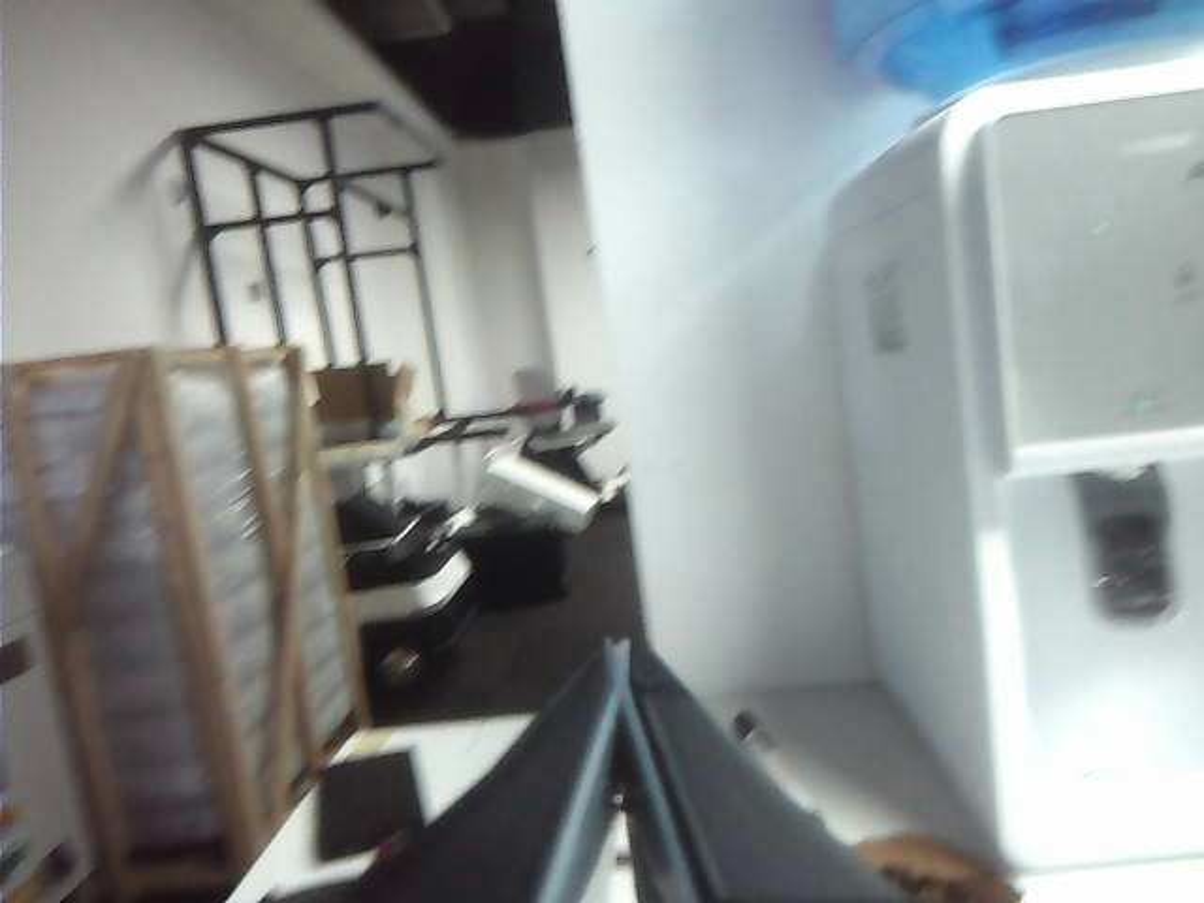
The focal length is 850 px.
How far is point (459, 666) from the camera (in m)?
2.624
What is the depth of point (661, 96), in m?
0.587
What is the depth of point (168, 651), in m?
1.792
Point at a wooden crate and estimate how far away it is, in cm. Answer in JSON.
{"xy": [172, 604], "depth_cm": 176.8}
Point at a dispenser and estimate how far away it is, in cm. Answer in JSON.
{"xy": [1056, 473], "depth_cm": 37.5}
